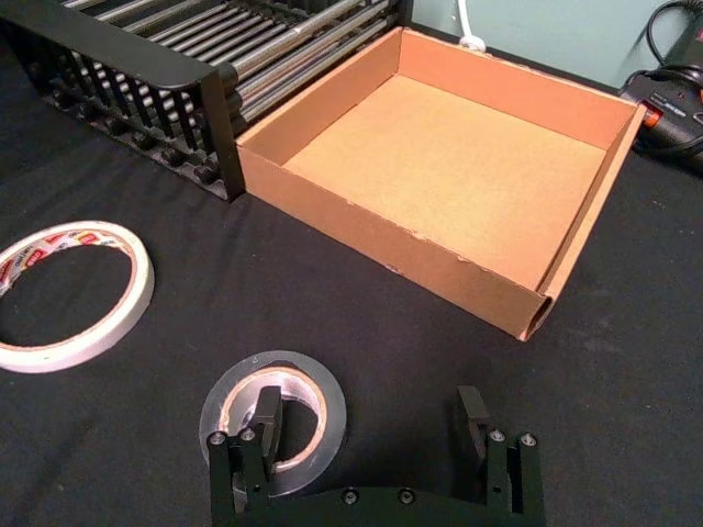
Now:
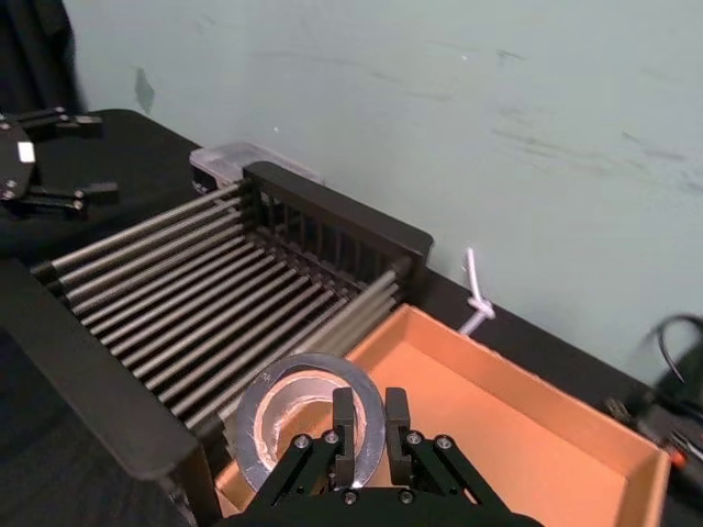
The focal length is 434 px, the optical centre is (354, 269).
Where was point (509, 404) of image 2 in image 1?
[501, 110]
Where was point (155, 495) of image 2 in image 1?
[182, 184]
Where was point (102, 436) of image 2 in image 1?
[125, 70]
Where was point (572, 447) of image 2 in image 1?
[559, 135]
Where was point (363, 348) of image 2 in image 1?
[359, 56]
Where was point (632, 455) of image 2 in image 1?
[613, 123]
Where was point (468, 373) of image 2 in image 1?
[462, 89]
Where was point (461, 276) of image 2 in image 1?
[451, 25]
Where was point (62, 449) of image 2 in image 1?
[88, 162]
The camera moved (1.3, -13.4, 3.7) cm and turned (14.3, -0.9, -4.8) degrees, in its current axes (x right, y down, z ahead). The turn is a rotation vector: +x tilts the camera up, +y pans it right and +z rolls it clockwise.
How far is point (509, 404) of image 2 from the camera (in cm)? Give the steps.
Same point in image 1: (501, 110)
Lens distortion: small
Without the rotation = (501, 110) rotated by (-14.3, 0.9, 4.8) degrees = (508, 236)
Parallax in y = 236 - 404 = -168 px
Pixels from centre = 236 - 269 = -33 px
Depth = (focal length * move down - pixels from centre * move ahead) / parallax = (434 * (-13.4) - (-33) * 3.7) / (-168) = (-5815.6 - (-122.1)) / (-168) = -5693.5 / (-168) = 33.9 cm
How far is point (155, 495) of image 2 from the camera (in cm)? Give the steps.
Same point in image 1: (182, 184)
Lens distortion: small
Without the rotation = (182, 184) rotated by (-14.3, 0.9, 4.8) degrees = (196, 280)
Parallax in y = 280 - 495 = -215 px
Pixels from centre = 280 - 269 = 11 px
Depth = (focal length * move down - pixels from centre * move ahead) / parallax = (434 * (-13.4) - 11 * 3.7) / (-215) = (-5815.6 - 40.7) / (-215) = -5856.3 / (-215) = 27.2 cm
